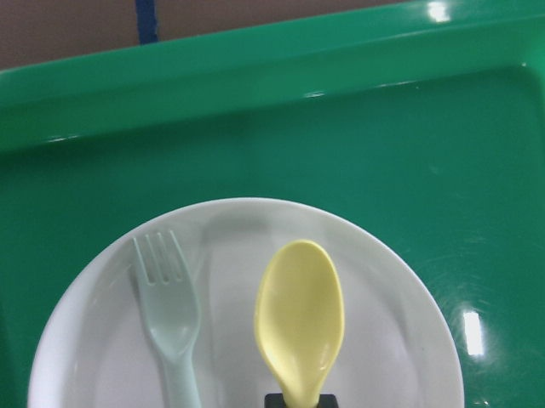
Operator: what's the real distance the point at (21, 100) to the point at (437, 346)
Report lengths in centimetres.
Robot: 19.5 centimetres
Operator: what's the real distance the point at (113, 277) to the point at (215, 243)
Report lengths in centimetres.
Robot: 4.6 centimetres
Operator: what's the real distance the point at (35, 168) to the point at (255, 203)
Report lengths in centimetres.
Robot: 10.4 centimetres
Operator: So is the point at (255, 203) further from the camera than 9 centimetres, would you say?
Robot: yes
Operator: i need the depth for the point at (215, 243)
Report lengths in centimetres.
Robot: 17.6 centimetres
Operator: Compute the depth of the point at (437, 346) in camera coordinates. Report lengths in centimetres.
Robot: 16.8 centimetres
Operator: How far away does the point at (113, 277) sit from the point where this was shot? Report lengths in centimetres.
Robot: 17.1 centimetres
